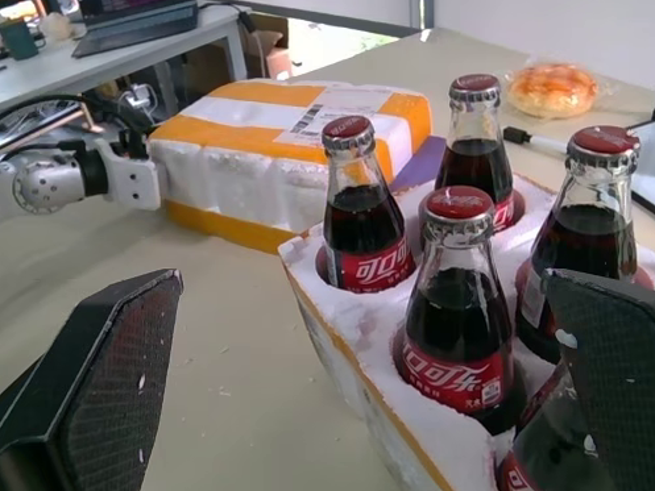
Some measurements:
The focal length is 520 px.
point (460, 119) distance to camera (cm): 29.4
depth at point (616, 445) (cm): 8.4
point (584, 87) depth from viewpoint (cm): 58.9
